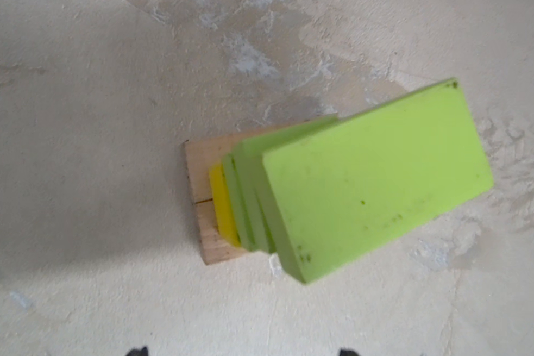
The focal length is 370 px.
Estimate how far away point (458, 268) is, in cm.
19.4
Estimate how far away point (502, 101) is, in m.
0.217
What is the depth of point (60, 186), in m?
0.157
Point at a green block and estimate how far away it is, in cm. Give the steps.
Location: (389, 168)
Edges: (348, 118), (395, 237)
Size in pixels = √((395 - 348)² + (237 - 118)²) = 128 px
True size ≈ 3.0 cm
Depth = focal length × true size / size in pixels = 370 × 3.0 / 128 = 8.7 cm
